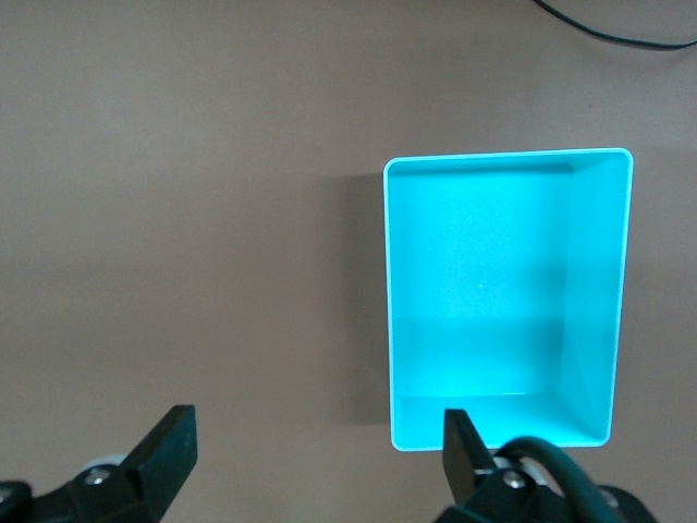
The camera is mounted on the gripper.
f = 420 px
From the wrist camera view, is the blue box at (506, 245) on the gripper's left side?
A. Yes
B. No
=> B.
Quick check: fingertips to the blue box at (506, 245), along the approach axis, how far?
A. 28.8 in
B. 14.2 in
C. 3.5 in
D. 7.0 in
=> B.
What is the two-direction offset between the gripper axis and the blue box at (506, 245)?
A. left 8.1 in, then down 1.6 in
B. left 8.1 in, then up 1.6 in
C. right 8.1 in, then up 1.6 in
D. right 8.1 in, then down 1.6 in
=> C.
